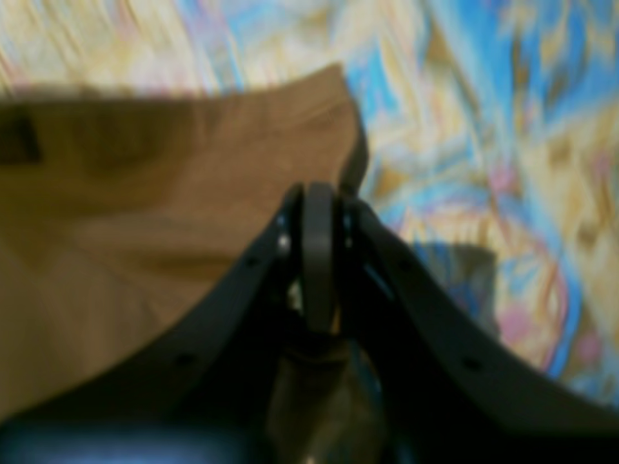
ok so pixel x=570, y=176 and pixel x=530, y=386, which one is further away from the camera in this shot Pixel x=570, y=176.
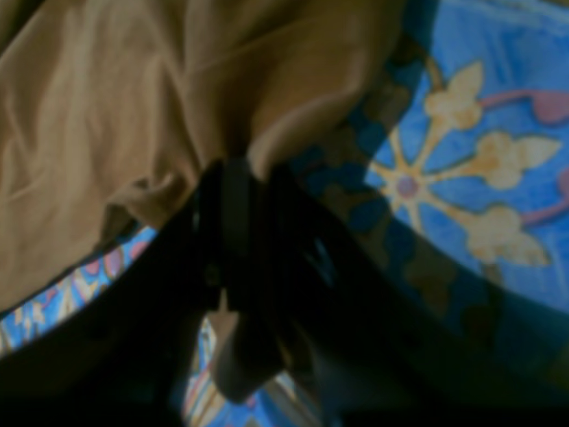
ok so pixel x=398, y=270 and pixel x=84, y=320, which one is further away from the camera in this shot Pixel x=398, y=270.
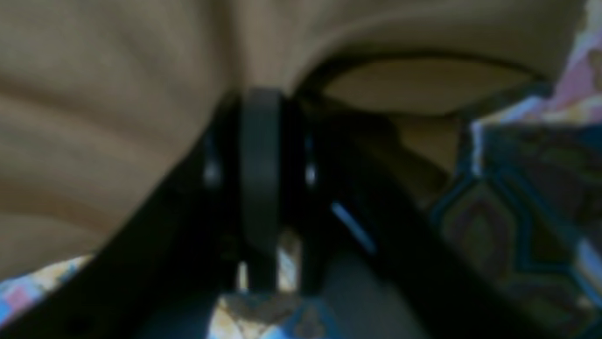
ok so pixel x=73, y=45 and pixel x=149, y=236, which one is further away from the camera in this shot Pixel x=73, y=45.
